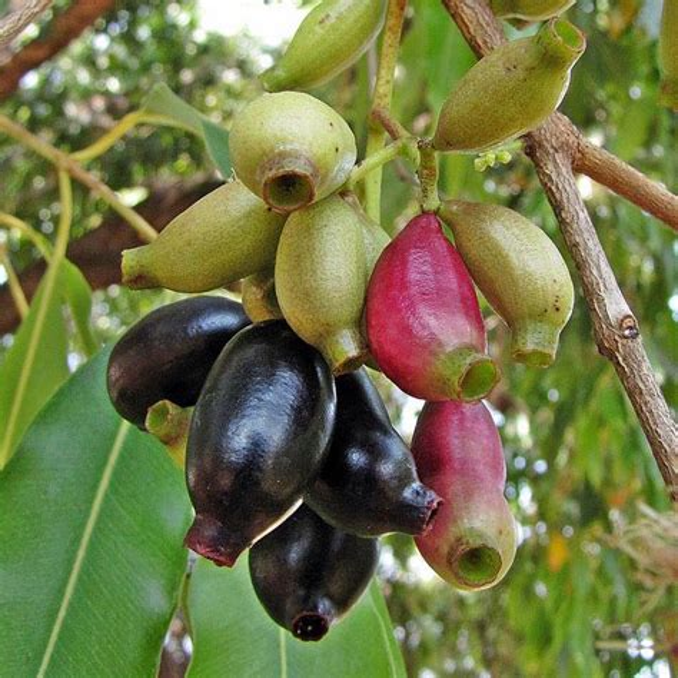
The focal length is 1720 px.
Q1. how wide would u say the black fruit near (255, 438) is
A1. 1.4 cm

Q2. Estimate the physical length of the black fruit near (255, 438) from the picture.
1) 1.3 cm 2) 2.5 cm 3) 0.4 cm 4) 0.7 cm
A2. 2

Q3. What's the grasp width for the green unripe fruit near (325, 281)?
1) 2.0 cm 2) 1.0 cm
A3. 2

Q4. Measure how far the fruit stem near (428, 176) and the pink fruit near (465, 494) are from each other.
1) 5.7 cm 2) 13.9 cm 3) 3.6 cm 4) 8.9 cm
A4. 3

Q5. Report the longest visible dimension of the pink fruit near (465, 494).
1) 2.1 cm 2) 1.0 cm
A5. 1

